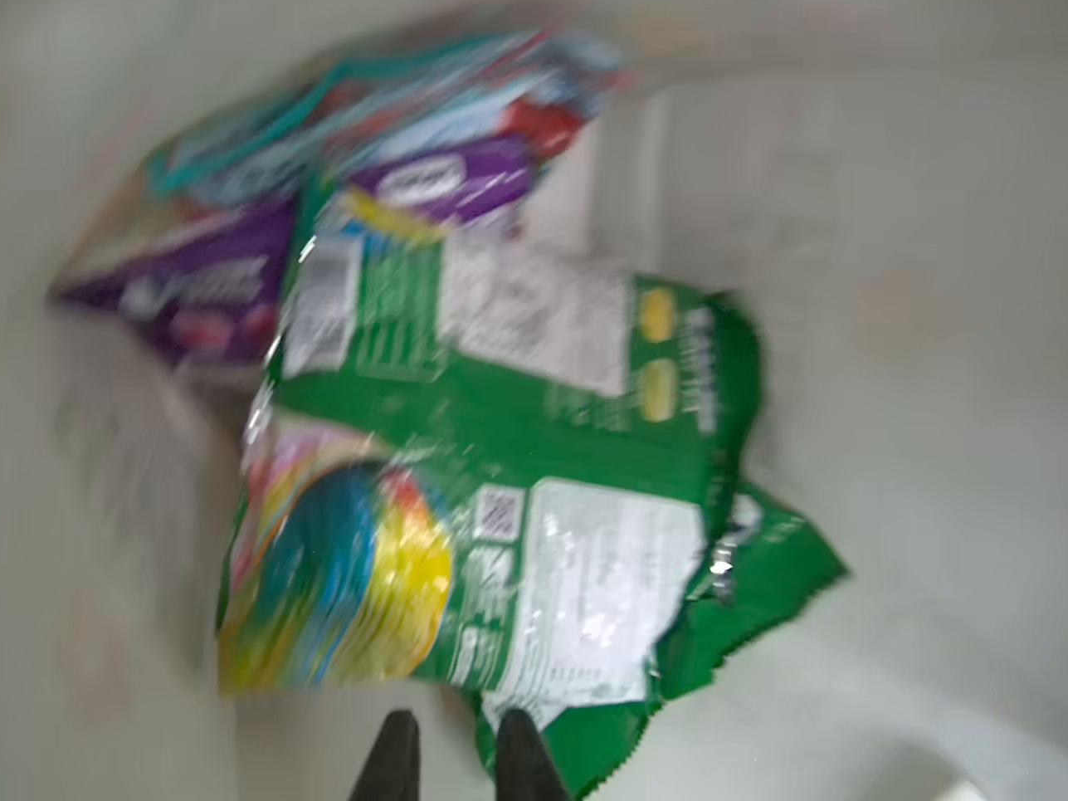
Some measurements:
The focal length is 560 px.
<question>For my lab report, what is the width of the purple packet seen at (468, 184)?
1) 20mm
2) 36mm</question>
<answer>1</answer>
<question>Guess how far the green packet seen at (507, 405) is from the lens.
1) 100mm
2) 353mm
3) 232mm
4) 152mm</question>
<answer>4</answer>
